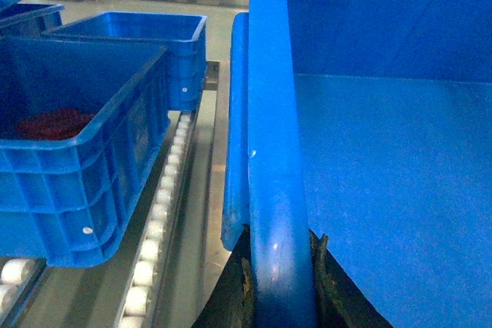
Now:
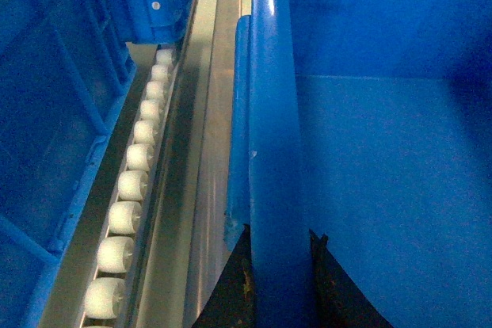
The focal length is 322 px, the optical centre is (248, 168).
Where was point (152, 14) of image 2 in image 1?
[181, 94]
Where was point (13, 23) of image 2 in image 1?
[144, 79]
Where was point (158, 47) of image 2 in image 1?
[181, 114]
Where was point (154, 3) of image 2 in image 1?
[183, 88]
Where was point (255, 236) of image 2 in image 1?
on the gripper
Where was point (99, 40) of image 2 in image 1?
[160, 99]
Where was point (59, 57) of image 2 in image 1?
[149, 99]
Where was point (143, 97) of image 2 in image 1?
[173, 137]
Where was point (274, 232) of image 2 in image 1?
moved
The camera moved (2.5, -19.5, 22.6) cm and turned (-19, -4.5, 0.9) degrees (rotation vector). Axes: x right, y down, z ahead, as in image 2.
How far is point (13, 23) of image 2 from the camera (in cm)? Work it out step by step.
Match in image 1: (144, 79)
Lens distortion: small
Corrected for the turn = (144, 79) rotated by (19, 4.5, -0.9) degrees = (154, -47)
Shift in x = 154 − 13 = 141 px
Pixels from centre = 154 − 248 = -94 px
Depth = (focal length × move right − pixels from centre × move ahead) / shift = (322 × 2.5 − (-94) × 22.6) / 141 = (805 − (-2124.4)) / 141 = 2929.4 / 141 = 20.8 cm
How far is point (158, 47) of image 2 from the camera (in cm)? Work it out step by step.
Match in image 1: (181, 114)
Lens distortion: small
Corrected for the turn = (181, 114) rotated by (19, 4.5, -0.9) degrees = (199, -4)
Shift in y = -4 − 47 = -51 px
Pixels from centre = -4 − 168 = -172 px
Depth = (focal length × move down − pixels from centre × move ahead) / shift = (322 × (-19.5) − (-172) × 22.6) / (-51) = (-6279 − (-3887.2)) / (-51) = -2391.8 / (-51) = 46.9 cm
